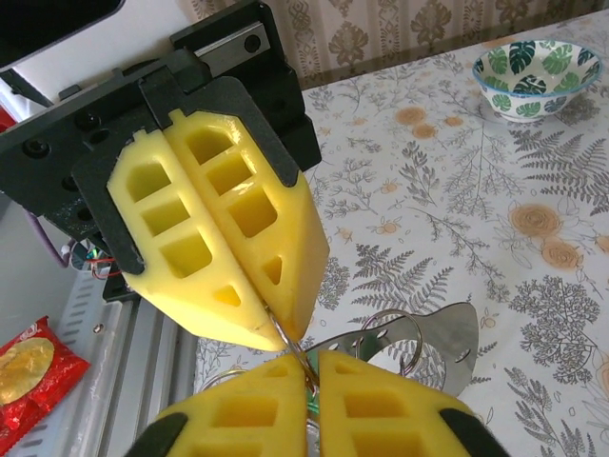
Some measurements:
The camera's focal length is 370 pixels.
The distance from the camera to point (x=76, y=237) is 13 centimetres.
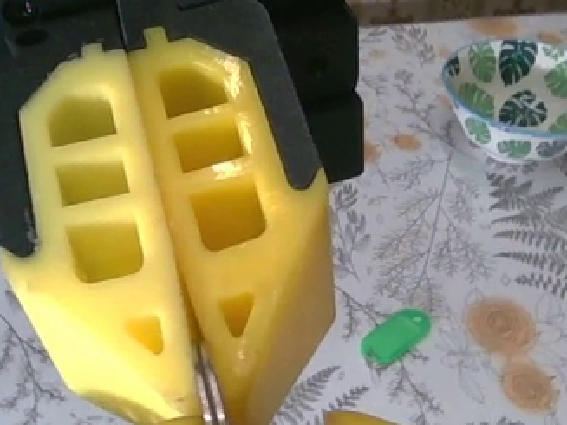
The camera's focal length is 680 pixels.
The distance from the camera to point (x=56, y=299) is 10 centimetres.
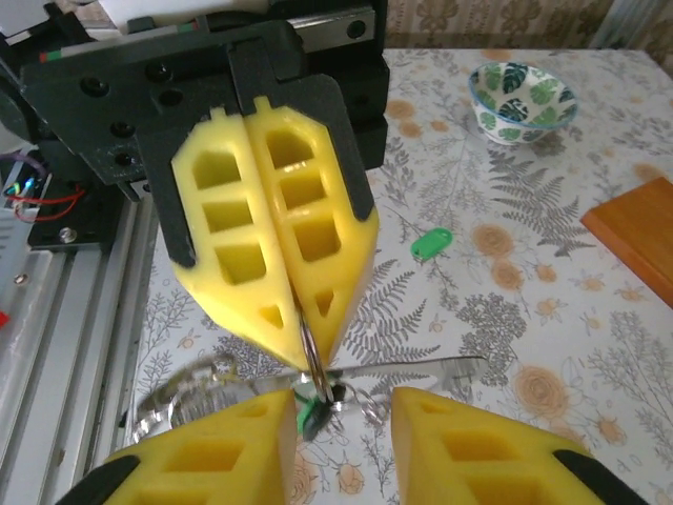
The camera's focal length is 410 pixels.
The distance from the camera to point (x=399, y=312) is 35 centimetres.
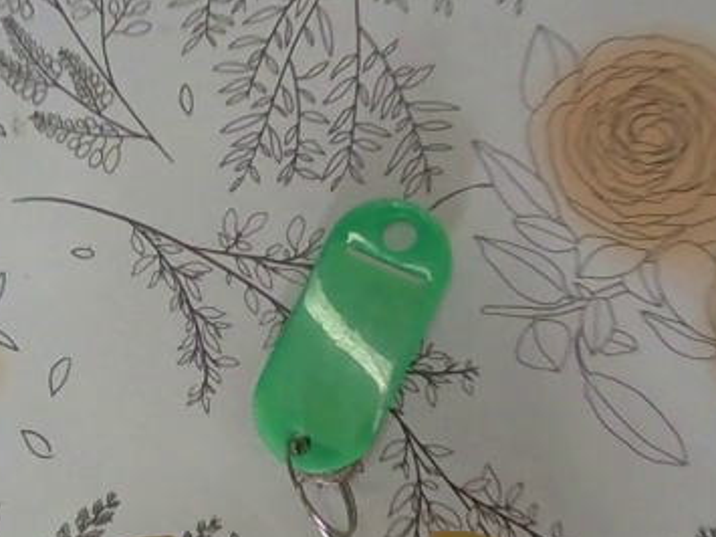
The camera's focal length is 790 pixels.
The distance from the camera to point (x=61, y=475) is 13 centimetres.
